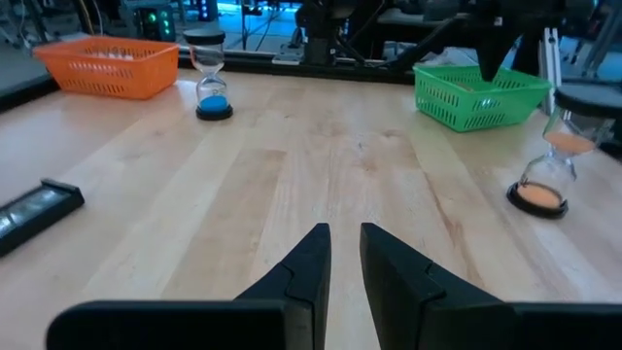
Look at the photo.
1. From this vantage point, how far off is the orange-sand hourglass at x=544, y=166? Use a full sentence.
As far as I can tell, the orange-sand hourglass at x=544, y=166 is 257 millimeters from the camera.
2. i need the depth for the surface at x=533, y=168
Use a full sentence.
The distance from the camera to the surface at x=533, y=168 is 264 millimeters.
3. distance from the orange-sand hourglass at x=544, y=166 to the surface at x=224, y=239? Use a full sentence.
The real-world distance between the orange-sand hourglass at x=544, y=166 and the surface at x=224, y=239 is approximately 261 millimeters.
